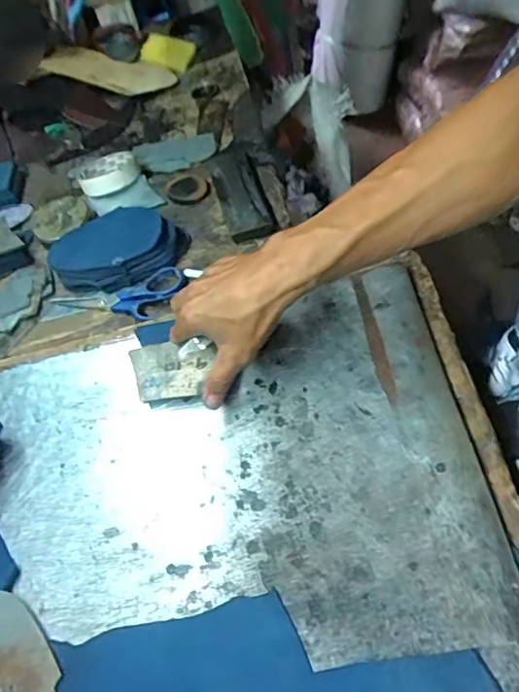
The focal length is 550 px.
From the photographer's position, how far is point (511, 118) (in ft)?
1.17

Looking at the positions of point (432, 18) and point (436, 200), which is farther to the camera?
point (432, 18)

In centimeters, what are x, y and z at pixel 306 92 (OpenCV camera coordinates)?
(9.0, -48.6, 105.8)

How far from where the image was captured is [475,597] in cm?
38.2

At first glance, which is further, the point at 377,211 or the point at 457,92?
the point at 457,92

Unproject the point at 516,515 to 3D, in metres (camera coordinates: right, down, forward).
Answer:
(0.190, 0.125, 0.407)

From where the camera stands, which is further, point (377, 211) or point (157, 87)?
point (157, 87)

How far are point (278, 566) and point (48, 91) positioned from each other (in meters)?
0.78

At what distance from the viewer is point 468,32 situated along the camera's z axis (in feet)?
5.39

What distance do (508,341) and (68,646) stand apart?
447 millimetres

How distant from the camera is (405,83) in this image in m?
1.92

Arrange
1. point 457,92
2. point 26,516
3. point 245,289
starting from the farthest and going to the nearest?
1. point 457,92
2. point 26,516
3. point 245,289

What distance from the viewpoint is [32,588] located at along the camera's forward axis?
453mm

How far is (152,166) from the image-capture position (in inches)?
30.53

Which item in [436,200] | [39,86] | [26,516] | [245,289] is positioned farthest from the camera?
[39,86]

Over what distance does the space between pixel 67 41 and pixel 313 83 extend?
44.5cm

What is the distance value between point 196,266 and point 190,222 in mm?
74

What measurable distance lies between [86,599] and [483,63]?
1.81m

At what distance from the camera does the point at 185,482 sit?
1.564ft

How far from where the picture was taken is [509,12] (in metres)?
1.59

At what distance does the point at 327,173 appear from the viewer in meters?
1.06

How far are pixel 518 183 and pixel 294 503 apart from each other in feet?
0.95

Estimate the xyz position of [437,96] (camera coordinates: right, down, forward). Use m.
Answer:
(0.564, -0.788, 1.744)
